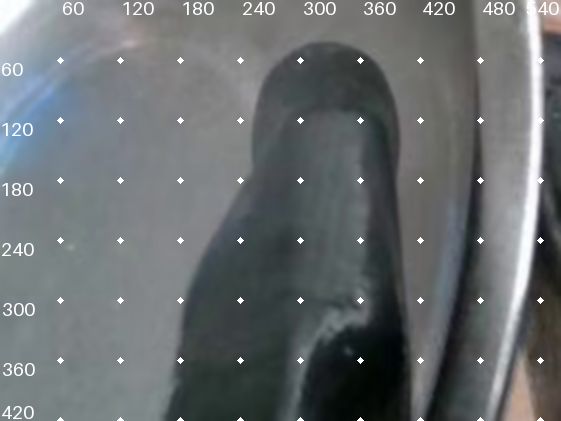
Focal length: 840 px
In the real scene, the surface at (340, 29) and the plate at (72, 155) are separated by 0.072 m, point to point.
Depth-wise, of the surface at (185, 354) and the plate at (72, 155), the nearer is the surface at (185, 354).
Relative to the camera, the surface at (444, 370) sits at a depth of 0.067 m.
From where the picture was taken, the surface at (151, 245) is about 0.150 m away.
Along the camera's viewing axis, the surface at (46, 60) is 0.196 m out.
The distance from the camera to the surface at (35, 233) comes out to 0.175 m.
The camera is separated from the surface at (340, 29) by 0.130 m.
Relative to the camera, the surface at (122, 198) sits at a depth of 0.160 m.
